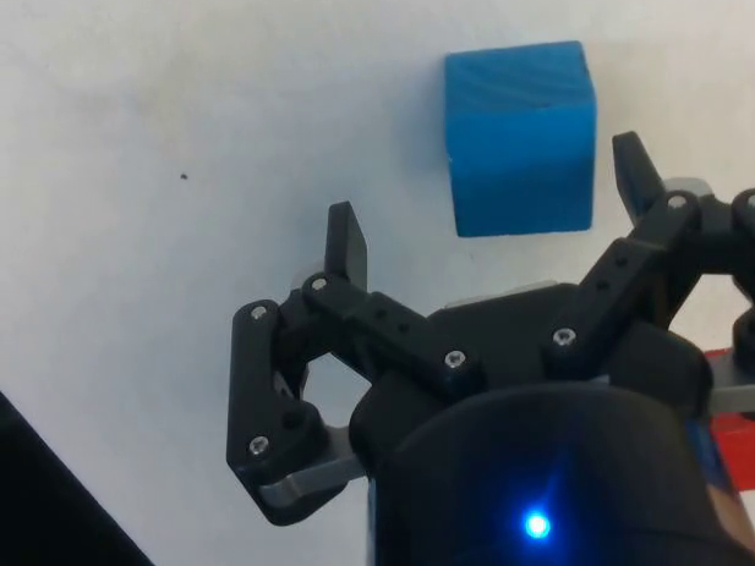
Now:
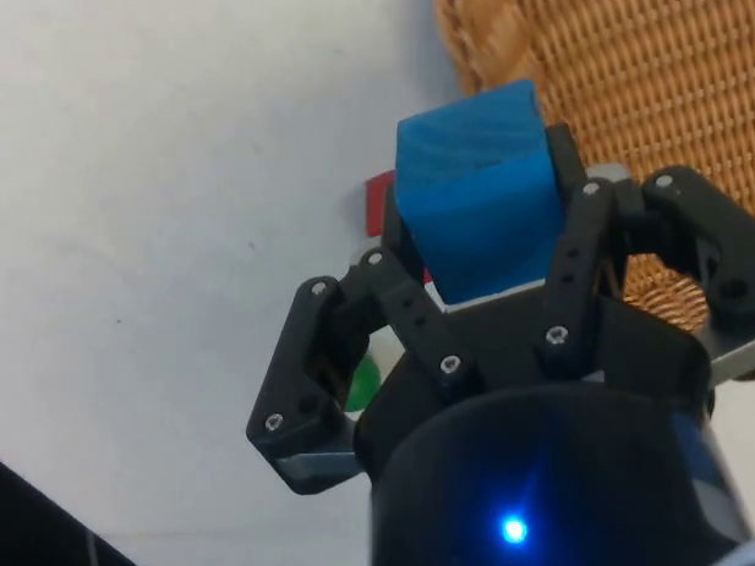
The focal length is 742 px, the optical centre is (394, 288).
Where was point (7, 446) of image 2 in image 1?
[150, 533]
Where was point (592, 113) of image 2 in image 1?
out of view
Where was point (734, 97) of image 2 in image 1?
out of view
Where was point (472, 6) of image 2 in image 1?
out of view
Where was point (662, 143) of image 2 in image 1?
out of view
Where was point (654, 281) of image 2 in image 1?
out of view
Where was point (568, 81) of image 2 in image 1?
out of view
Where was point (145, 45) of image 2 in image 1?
hidden
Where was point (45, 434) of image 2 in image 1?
[199, 529]
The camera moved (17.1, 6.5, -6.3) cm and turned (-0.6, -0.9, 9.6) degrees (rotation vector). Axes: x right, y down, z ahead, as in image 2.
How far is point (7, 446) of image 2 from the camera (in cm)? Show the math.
In image 1: (150, 533)
Lens distortion: small
Without the rotation = (150, 533) rotated by (0.6, 0.9, -9.6) degrees = (207, 559)
Parallax in x = 207 - 7 = 200 px
Pixels from centre = 207 - 394 = -187 px
Depth = (focal length · move right - pixels from centre · move ahead) / parallax = (742 · 17.1 - (-187) · (-6.3)) / 200 = (12688.2 - 1178.1) / 200 = 11510.1 / 200 = 57.6 cm
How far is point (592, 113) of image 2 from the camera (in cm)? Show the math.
In image 1: out of view, so can't triangulate
Depth by eye ≈ 39.1 cm
